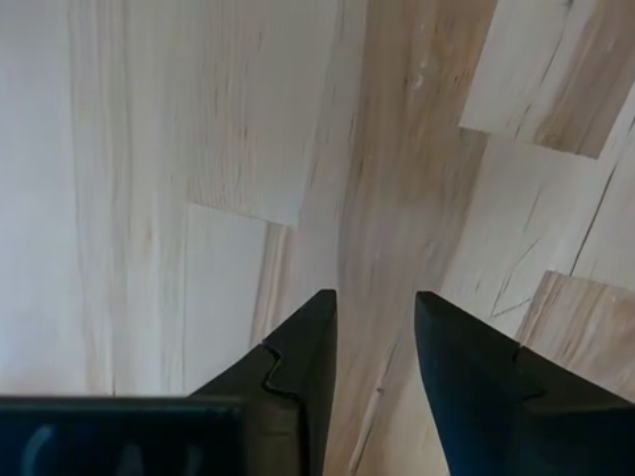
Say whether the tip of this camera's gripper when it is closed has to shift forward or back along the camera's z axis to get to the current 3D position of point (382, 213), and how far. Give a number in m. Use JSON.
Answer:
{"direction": "forward", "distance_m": 0.041}

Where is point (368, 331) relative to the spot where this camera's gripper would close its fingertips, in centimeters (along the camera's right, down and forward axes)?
(0.6, 1.7, 6.1)

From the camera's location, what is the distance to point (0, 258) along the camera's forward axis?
7.53 inches

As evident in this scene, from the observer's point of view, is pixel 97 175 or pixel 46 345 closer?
pixel 97 175

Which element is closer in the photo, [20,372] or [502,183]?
[502,183]

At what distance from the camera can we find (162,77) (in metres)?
0.15

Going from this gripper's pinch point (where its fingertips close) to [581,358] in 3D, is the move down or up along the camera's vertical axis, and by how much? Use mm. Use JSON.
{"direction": "down", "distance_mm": 26}

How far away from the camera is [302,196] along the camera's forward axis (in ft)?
0.50

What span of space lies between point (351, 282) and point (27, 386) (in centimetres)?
18.0

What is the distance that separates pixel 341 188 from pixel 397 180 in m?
0.02

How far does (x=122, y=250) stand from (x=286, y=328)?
0.12m

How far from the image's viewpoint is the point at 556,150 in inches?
5.14

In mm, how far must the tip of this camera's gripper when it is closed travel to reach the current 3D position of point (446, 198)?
56

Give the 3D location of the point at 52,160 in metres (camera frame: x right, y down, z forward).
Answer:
(-0.101, -0.030, 0.167)

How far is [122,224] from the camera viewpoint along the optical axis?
173 mm

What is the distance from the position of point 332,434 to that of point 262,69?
15.7 cm

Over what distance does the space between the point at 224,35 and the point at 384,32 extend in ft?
0.17

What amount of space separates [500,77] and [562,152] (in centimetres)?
3.1

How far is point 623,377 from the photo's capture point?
15.6 cm

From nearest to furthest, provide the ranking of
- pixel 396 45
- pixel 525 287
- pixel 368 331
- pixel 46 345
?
pixel 396 45
pixel 525 287
pixel 368 331
pixel 46 345

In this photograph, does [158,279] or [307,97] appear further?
[158,279]

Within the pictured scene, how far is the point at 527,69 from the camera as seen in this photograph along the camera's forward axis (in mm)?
124

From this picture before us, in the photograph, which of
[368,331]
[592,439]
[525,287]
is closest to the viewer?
[592,439]

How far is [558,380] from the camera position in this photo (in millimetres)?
61

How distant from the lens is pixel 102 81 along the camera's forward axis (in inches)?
5.94

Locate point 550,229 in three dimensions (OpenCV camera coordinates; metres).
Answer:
(0.079, -0.003, 0.140)

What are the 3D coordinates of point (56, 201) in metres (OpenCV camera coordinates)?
(-0.104, -0.015, 0.174)
